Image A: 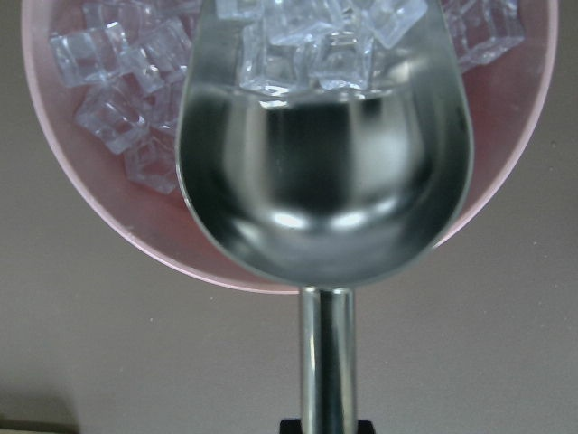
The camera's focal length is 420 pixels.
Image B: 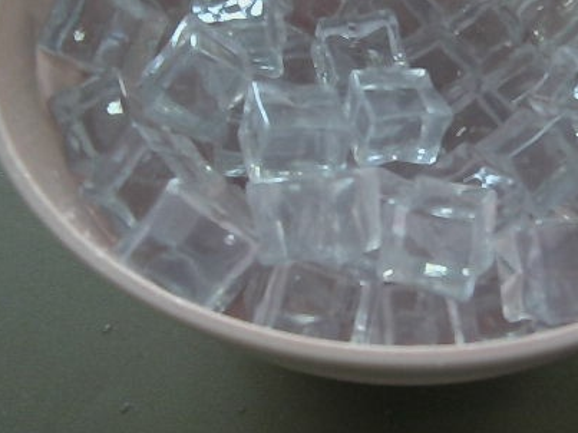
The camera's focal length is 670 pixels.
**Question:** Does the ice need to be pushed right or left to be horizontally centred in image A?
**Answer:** Right

